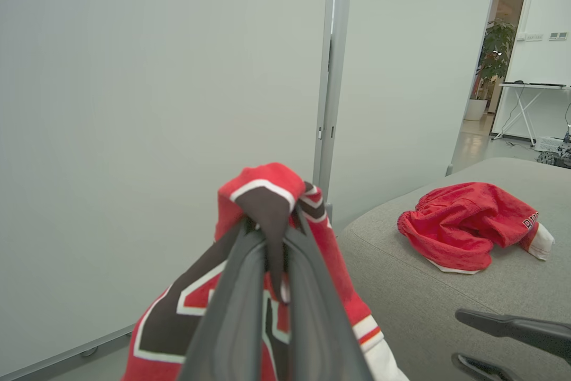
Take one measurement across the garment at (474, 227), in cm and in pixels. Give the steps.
True size ≈ 14.3 cm
Opposite edges: (466, 183), (482, 269)
Size in pixels = √((482 - 466)² + (269 - 183)²) = 87 px
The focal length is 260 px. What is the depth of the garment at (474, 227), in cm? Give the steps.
Distance = focal length · true size / size in pixels = 260 · 14.3 / 87 = 42.7 cm
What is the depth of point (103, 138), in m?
0.449
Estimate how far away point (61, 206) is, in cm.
44.4
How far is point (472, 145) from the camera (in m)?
2.812
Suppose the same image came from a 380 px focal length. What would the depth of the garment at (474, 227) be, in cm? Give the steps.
Distance = focal length · true size / size in pixels = 380 · 14.3 / 87 = 62.5 cm
